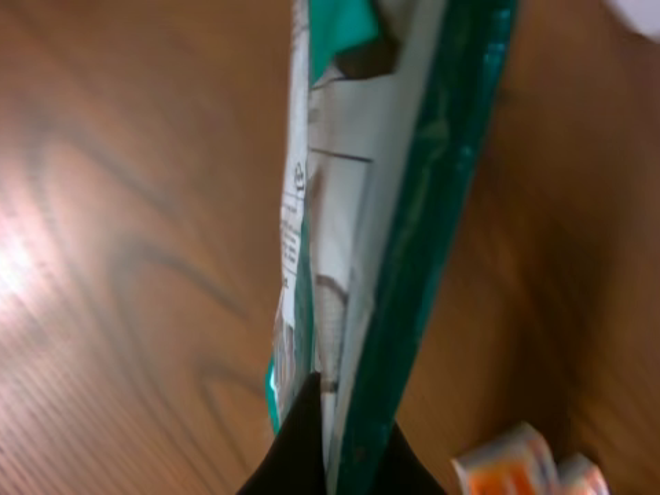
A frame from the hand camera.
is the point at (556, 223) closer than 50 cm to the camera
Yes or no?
Yes.
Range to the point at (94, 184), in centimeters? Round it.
Around 29 cm.
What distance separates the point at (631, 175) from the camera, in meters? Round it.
Around 0.39 m.
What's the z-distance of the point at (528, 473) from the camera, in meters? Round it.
Around 0.35 m.
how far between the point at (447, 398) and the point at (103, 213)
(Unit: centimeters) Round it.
Around 29 cm.
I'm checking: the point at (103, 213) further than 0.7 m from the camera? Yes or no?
No.
